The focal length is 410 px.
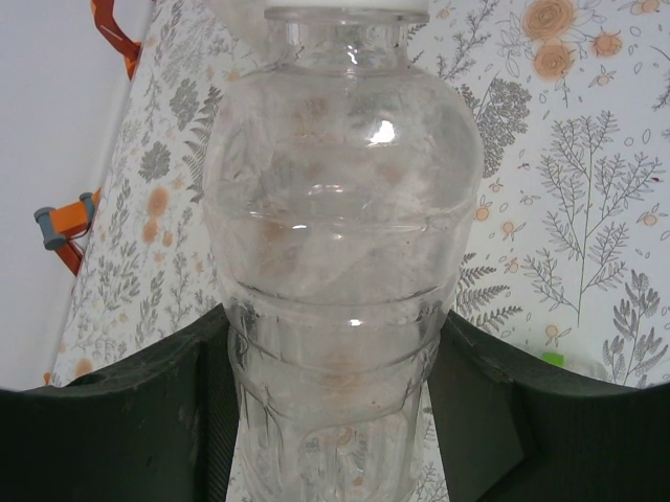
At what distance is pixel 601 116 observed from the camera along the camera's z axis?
0.321 metres

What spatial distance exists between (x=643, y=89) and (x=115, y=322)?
627 mm

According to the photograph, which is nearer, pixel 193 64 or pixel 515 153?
pixel 515 153

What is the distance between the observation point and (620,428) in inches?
1.81

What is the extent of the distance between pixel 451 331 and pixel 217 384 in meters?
0.064

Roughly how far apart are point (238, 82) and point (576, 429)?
1.749 feet

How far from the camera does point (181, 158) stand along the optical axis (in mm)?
540

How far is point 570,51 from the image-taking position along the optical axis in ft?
1.110

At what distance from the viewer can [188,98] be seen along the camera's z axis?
1.805 feet

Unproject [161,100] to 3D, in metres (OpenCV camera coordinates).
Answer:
(-0.240, -0.214, 0.578)

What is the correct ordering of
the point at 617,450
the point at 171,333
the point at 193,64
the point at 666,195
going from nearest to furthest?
1. the point at 617,450
2. the point at 666,195
3. the point at 171,333
4. the point at 193,64

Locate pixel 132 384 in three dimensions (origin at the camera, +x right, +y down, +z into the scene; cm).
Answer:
(-3.4, 2.3, 7.1)

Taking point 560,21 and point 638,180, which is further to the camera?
point 560,21

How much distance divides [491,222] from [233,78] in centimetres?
36.4

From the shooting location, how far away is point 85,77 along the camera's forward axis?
59.7 centimetres

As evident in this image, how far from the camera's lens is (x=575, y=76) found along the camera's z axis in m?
0.334

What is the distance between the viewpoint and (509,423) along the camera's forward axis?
0.224 feet

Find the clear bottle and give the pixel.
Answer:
(340, 241)
